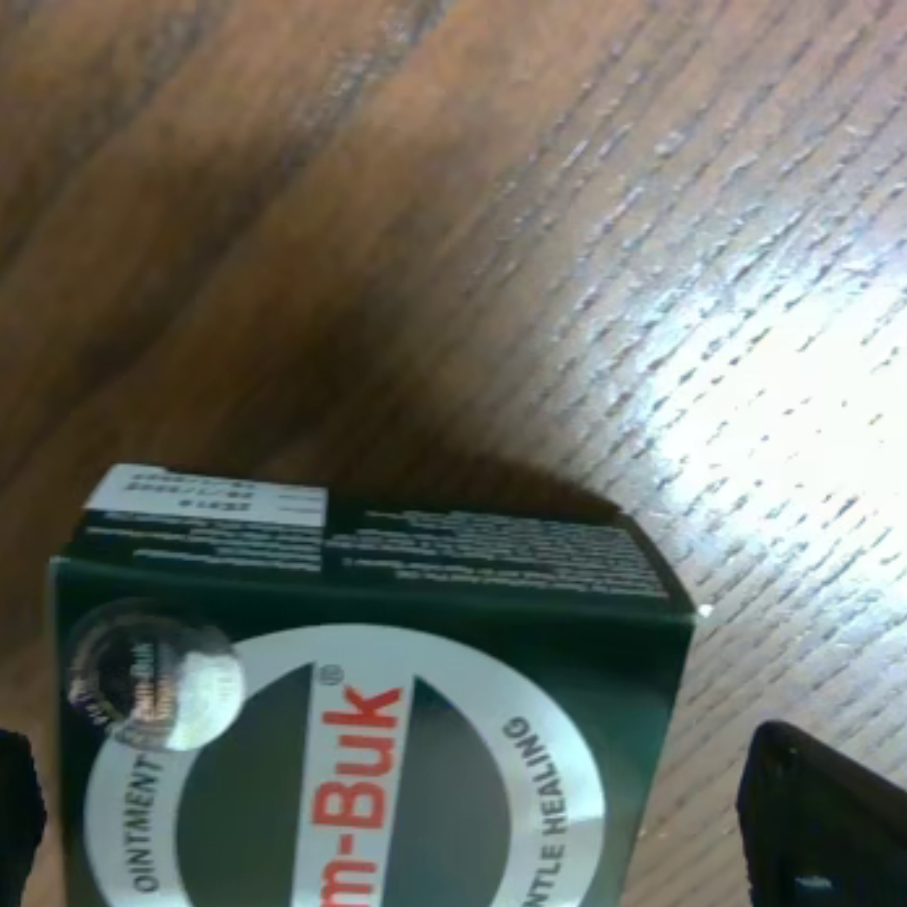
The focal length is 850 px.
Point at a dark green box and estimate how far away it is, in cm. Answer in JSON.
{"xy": [452, 655], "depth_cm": 8.3}
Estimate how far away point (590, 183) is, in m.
0.090
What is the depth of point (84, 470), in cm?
10.1
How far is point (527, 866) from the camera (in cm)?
9.2
